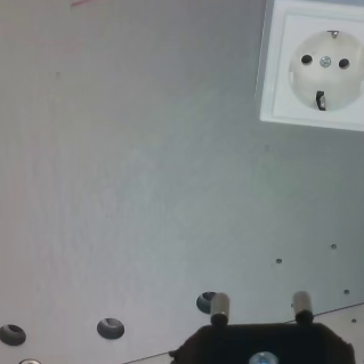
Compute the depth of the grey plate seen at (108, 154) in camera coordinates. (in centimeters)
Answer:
About 41.5 centimeters.
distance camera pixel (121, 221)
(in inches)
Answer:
About 17.1 inches.
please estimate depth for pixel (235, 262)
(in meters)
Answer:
About 0.442 meters.
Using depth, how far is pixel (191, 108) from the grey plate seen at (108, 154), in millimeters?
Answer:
About 57 millimeters.
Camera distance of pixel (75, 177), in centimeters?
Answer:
About 42.4 centimeters.
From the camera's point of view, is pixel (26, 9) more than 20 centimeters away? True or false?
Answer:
True.
